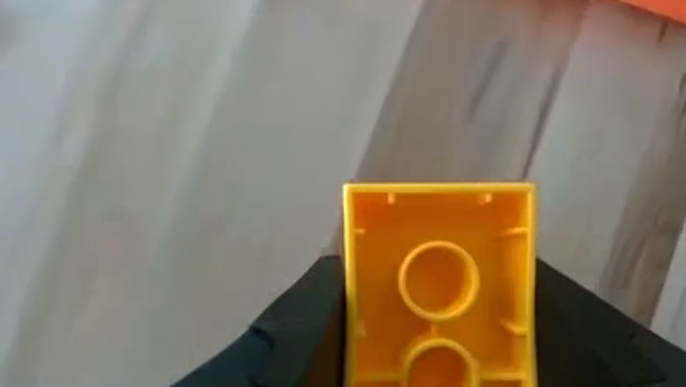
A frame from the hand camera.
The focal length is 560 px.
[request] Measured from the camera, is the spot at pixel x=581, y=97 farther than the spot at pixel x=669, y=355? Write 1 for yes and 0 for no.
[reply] 1
